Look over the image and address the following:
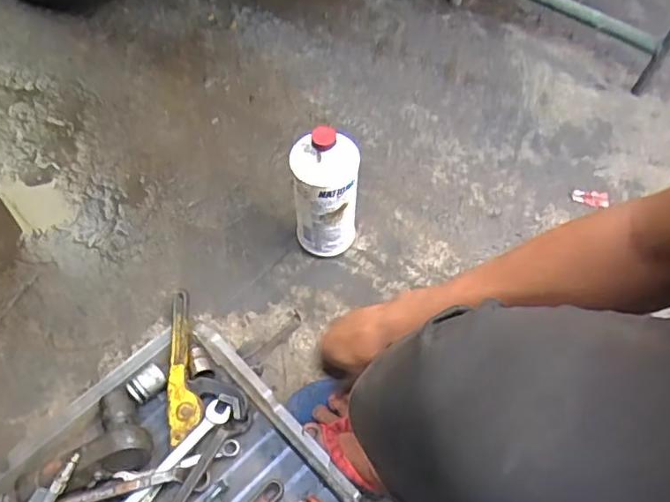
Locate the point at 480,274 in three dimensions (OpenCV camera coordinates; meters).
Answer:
(0.127, 0.021, 0.490)

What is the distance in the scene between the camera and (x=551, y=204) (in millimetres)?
878

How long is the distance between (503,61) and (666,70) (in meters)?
0.28

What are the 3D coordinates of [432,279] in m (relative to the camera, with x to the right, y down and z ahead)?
(0.140, 0.041, 0.804)

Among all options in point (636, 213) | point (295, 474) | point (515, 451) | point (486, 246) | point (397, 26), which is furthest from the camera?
point (397, 26)

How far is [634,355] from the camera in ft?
0.77

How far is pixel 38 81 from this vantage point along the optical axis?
0.99 metres

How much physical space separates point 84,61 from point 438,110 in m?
0.66

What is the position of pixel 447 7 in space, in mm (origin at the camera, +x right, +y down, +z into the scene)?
(229, -495, 1140)

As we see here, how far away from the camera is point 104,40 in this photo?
3.491ft

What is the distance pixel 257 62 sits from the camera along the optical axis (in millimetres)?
1029

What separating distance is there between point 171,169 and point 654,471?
0.82 metres

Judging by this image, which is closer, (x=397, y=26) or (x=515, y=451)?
(x=515, y=451)

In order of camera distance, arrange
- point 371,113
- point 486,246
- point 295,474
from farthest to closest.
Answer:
point 371,113 > point 486,246 > point 295,474

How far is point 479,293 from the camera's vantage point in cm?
48.3

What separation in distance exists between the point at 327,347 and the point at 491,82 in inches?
26.16

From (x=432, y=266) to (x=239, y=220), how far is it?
30.1cm

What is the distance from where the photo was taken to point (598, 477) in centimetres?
20.9

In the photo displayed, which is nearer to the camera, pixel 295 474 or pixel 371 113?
pixel 295 474

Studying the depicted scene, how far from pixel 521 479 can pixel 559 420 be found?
2.6 cm

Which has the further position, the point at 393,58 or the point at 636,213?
the point at 393,58

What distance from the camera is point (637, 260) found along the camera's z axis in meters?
0.41

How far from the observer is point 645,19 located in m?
1.12
